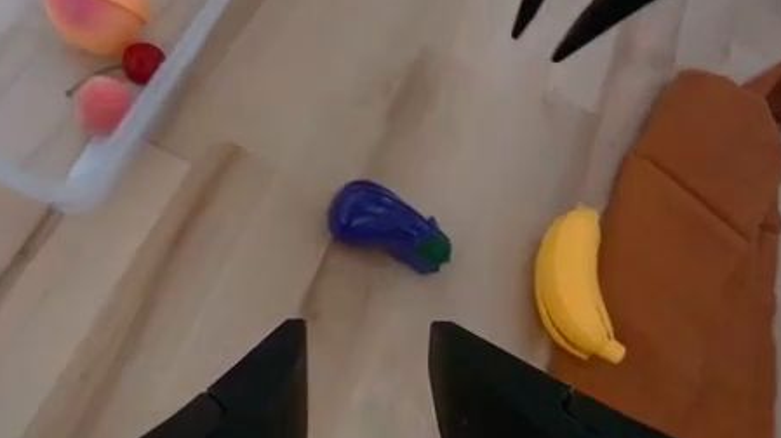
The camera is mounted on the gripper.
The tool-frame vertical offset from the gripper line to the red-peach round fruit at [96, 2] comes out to 8cm up.
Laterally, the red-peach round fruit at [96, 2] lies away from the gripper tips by 13cm left.
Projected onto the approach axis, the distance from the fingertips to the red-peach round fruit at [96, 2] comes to 23cm.
